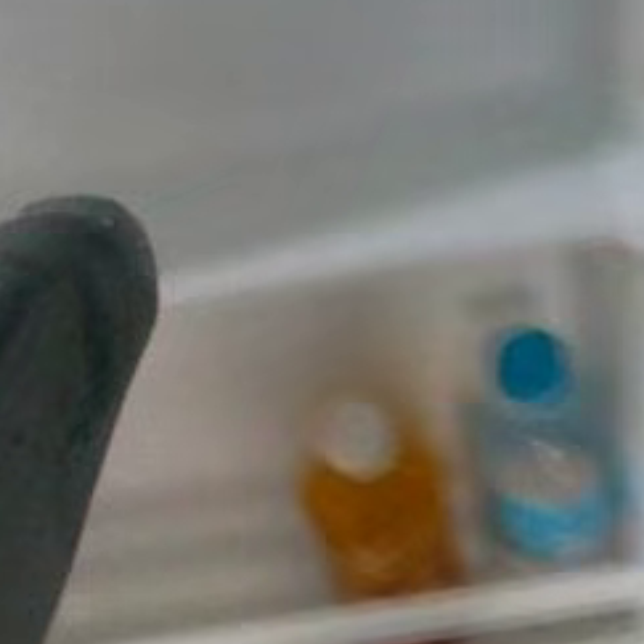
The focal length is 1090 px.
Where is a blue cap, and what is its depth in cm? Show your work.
Location: (531, 364)
Endpoints: (532, 329), (532, 404)
Span in the image = 404 − 329 = 75 px
Physical span ≈ 3.2 cm
Depth = focal length × physical span / span in the image = 1090 × 3.2 / 75 = 46.5 cm
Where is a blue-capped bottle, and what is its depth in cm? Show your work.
Location: (544, 443)
Endpoints: (484, 456), (602, 436)
Span in the image = √((602 − 484)² + (456 − 436)²) = 120 px
Physical span ≈ 5.6 cm
Depth = focal length × physical span / span in the image = 1090 × 5.6 / 120 = 50.9 cm
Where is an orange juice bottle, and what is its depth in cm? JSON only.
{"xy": [372, 488], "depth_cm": 48.3}
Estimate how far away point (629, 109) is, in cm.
32.5
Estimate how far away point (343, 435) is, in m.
0.474
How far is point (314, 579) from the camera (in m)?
0.561
